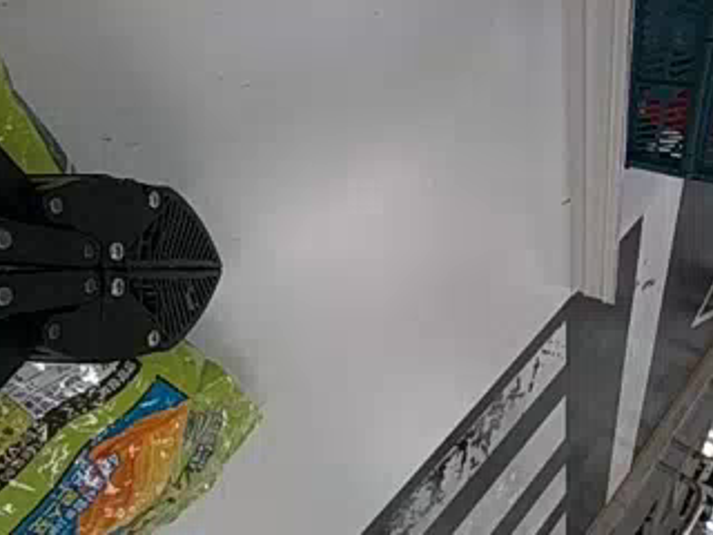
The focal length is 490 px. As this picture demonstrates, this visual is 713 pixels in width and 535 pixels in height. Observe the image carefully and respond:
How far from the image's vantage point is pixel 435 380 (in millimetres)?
416

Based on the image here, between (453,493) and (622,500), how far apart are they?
4300mm

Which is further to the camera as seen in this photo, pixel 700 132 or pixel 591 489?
pixel 591 489

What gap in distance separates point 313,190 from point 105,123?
10.6cm

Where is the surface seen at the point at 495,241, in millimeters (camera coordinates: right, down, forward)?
(116, -21, 401)

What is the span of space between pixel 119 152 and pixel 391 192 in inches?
6.21

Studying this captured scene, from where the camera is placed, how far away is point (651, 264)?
3274mm

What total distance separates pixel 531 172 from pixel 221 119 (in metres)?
0.276

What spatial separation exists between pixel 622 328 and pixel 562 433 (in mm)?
852

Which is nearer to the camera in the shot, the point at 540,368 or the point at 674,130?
the point at 674,130

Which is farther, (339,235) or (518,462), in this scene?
(518,462)

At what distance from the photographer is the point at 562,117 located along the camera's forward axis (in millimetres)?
400

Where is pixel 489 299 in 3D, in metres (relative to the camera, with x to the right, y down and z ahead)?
(0.117, 0.029, 0.427)

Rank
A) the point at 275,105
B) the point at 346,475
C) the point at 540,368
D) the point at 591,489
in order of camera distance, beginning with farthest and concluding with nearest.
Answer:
the point at 591,489 > the point at 540,368 > the point at 346,475 > the point at 275,105

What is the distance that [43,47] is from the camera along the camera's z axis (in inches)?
6.52

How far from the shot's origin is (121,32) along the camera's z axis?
17.9 cm

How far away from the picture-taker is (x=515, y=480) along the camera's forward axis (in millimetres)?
3024

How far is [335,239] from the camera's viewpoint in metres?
0.284

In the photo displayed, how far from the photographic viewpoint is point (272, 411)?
0.300 meters

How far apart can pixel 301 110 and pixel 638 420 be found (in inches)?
226.15

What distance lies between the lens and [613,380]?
145.49 inches

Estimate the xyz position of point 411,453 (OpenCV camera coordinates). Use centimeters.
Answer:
(4.9, 16.7, 43.4)

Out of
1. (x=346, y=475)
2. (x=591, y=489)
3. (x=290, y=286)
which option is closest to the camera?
(x=290, y=286)
